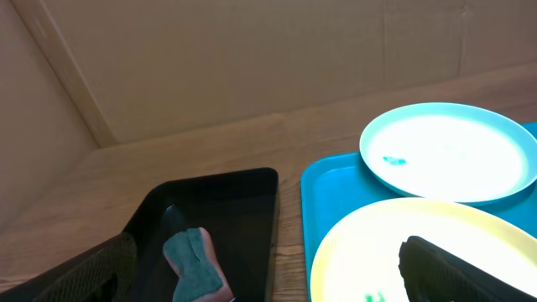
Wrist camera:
gripper approach offset of the blue plate near column 450, row 151 = 23.7 cm.
the tray near column 331, row 175 distance along gripper axis = 25.2 cm.
lateral correction for the tray near column 331, row 175 = Right.
